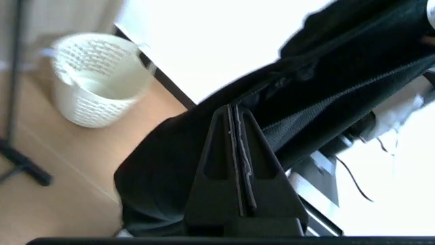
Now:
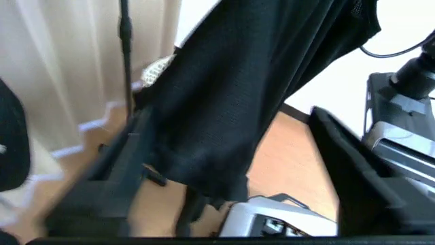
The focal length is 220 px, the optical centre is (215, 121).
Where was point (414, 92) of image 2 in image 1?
[327, 149]
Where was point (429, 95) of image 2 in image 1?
[336, 155]
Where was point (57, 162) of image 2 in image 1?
out of view
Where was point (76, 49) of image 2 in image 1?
out of view
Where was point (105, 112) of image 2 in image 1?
out of view
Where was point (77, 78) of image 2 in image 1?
out of view
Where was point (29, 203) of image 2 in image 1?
out of view
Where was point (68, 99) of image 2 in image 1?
out of view
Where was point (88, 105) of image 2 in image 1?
out of view
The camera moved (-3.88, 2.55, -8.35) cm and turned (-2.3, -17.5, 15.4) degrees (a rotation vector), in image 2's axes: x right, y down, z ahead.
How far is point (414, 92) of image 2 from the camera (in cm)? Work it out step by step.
In image 1: (327, 149)
Lens distortion: small
Without the rotation = (327, 149) rotated by (2.3, 17.5, -15.4) degrees = (433, 97)
Parallax in x = 433 - 414 = 19 px
Pixels from centre = 433 - 215 = 218 px
Depth = (focal length * move right - pixels from centre * move ahead) / parallax = (220 * (-3.88) - 218 * (-8.35)) / 19 = (-853.6 - (-1820.3)) / 19 = 966.7 / 19 = 50.9 cm
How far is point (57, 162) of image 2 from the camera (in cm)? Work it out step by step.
In image 1: out of view, so can't triangulate
Depth by eye ≈ 98.2 cm
